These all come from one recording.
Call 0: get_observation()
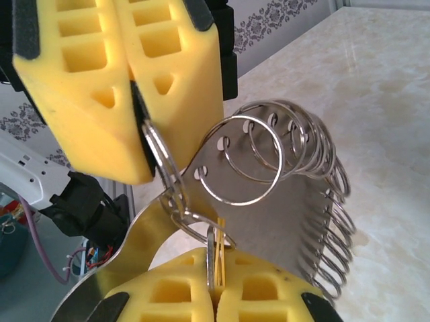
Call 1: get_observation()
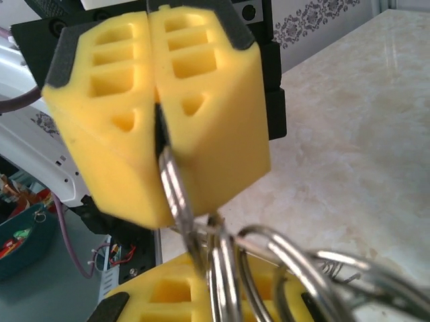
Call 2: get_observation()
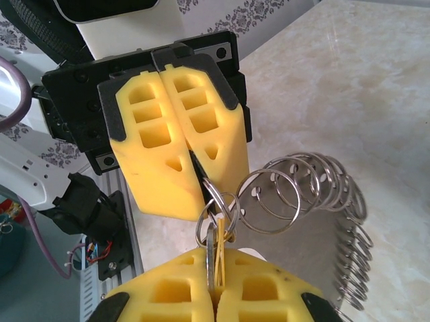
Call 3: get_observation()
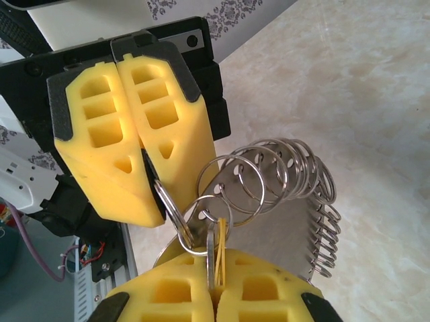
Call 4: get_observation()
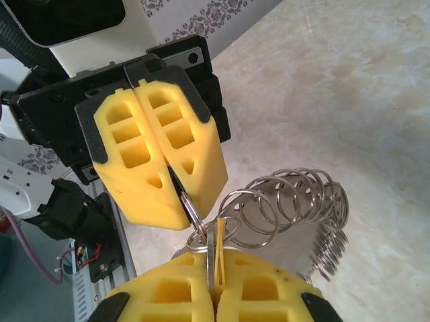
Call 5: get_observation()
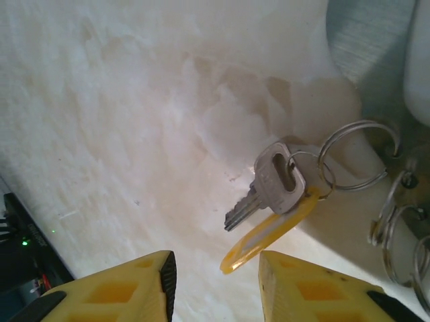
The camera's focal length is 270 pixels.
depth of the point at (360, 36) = 76 mm.
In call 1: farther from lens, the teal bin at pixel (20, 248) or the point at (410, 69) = The teal bin at pixel (20, 248).
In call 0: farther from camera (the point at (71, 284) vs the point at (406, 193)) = The point at (71, 284).
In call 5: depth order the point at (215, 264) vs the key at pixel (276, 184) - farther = The point at (215, 264).
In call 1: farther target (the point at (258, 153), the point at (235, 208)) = The point at (235, 208).
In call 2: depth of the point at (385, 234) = 302 mm.
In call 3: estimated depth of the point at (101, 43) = 120 mm.
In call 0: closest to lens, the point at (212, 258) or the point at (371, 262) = The point at (212, 258).
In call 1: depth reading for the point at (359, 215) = 337 mm.
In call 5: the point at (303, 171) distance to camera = 97 mm.
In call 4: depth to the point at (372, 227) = 311 mm.
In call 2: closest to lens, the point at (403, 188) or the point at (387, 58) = The point at (403, 188).
